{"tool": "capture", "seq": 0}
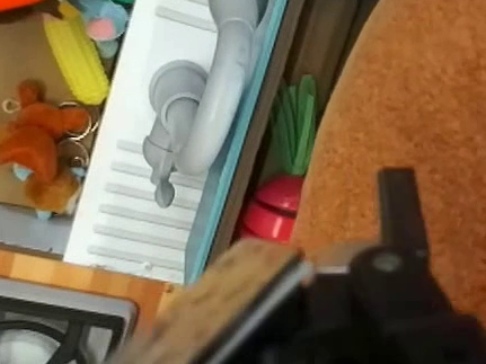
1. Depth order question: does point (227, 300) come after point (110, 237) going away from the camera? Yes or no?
no
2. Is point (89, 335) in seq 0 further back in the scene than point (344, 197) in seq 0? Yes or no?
yes
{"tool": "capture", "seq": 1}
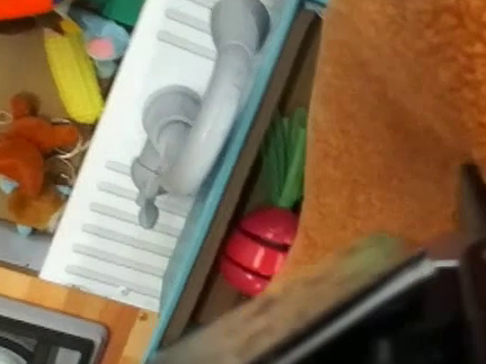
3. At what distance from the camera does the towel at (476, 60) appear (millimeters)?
151 mm
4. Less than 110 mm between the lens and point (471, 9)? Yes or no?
no
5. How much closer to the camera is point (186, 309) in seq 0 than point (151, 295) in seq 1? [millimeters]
554 mm
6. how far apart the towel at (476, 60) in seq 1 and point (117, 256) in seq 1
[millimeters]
529 mm
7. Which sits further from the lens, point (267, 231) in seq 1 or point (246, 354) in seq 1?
point (267, 231) in seq 1
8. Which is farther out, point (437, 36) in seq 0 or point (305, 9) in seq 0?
point (305, 9) in seq 0
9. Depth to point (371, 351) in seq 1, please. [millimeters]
116 mm
